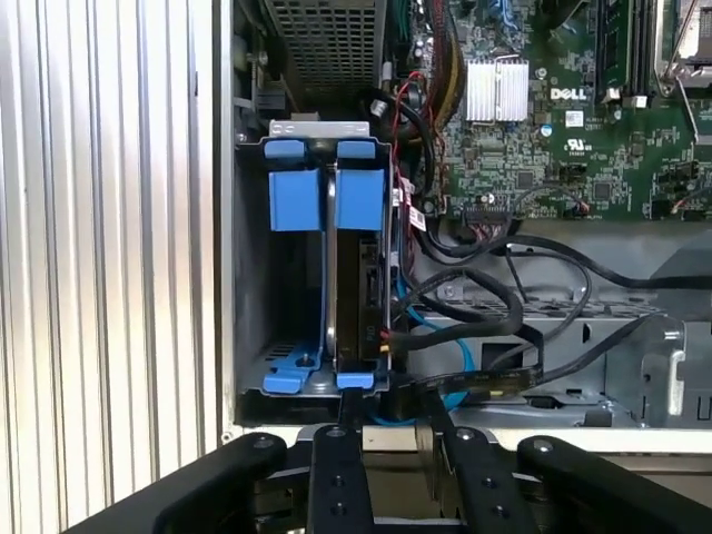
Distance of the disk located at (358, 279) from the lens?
Approx. 8 inches.

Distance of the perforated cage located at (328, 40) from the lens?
Approx. 9 inches.

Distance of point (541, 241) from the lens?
Approx. 13 inches.

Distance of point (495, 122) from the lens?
Approx. 13 inches.

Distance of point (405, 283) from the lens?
Approx. 10 inches.

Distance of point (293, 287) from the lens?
Approx. 13 inches.

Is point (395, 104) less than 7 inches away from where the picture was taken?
No.

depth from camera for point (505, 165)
Approx. 13 inches.

